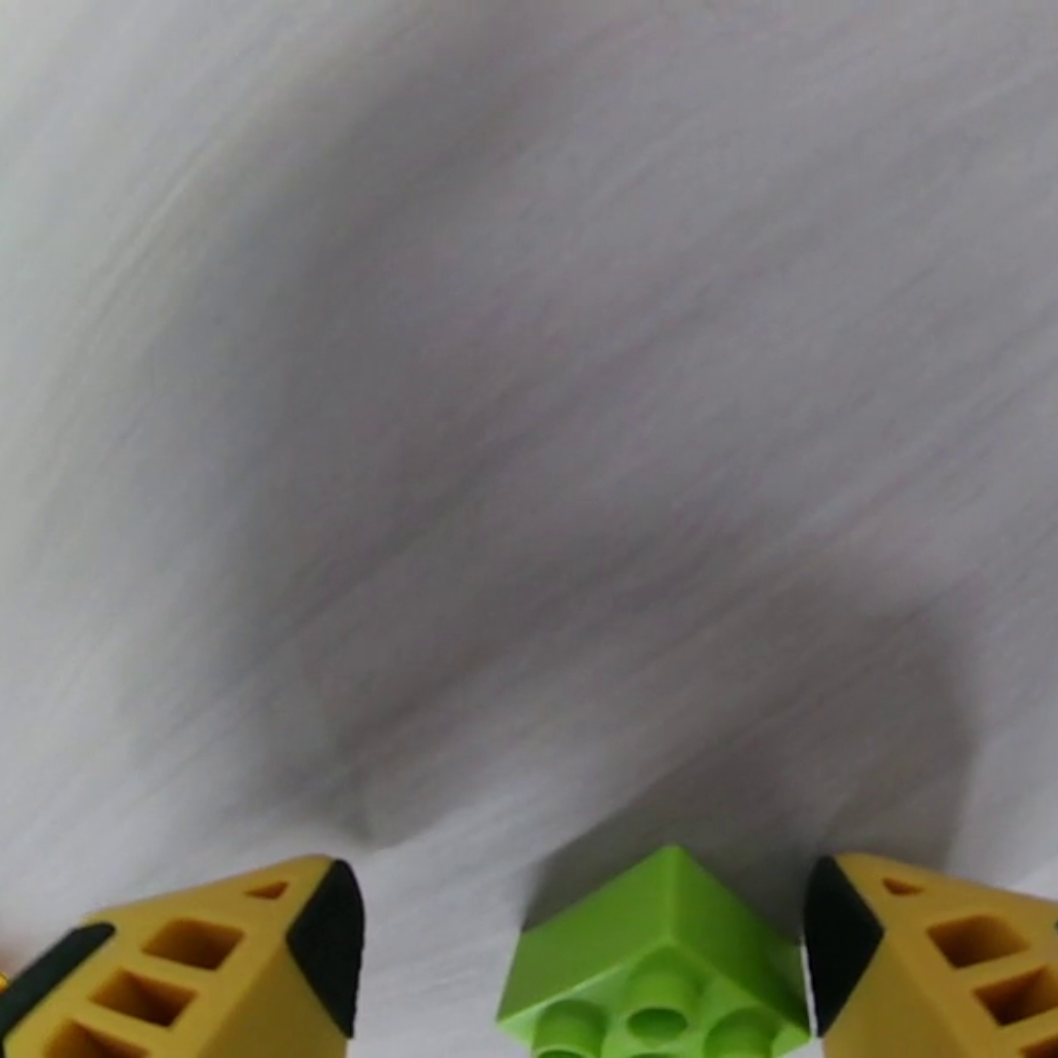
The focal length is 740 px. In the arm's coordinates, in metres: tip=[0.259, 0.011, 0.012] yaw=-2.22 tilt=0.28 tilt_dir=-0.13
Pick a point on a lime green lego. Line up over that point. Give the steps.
Lime green lego: pixel (655, 966)
Spot straight below the gripper: (613, 899)
Offset right in the image ≈ 0.006 m
Offset up in the image ≈ 0.003 m
Image right, in the arm's axes = (cos(yaw), sin(yaw)) = (cos(-2.22), sin(-2.22)) = (-0.605, -0.797)
Image up, in the arm's axes = (-sin(yaw), cos(yaw)) = (0.797, -0.605)
Move = offset right × image right + offset up × image up = 0.006 × (-0.605, -0.797) + 0.003 × (0.797, -0.605) = (-0.001, -0.007) m
Goal = tip + move = (0.259, 0.011) + (-0.001, -0.007) = (0.258, 0.004) m
Length of the move = √((-0.001)² + (-0.007)²) = 0.007 m
Lined up before the move (within 0.02 m)? 0.007 < 0.02, so yes
